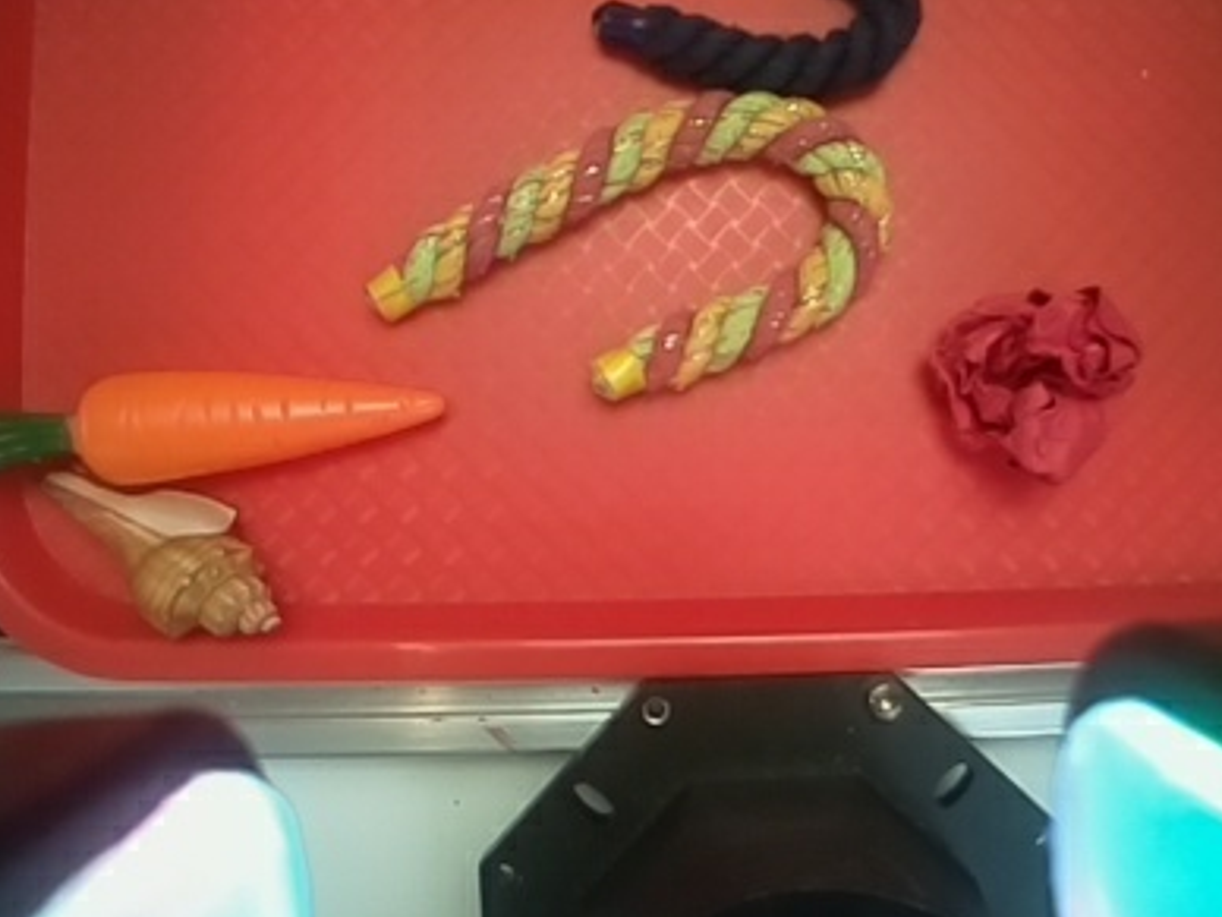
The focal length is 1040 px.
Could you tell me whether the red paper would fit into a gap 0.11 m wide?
Yes
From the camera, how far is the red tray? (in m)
0.299 m
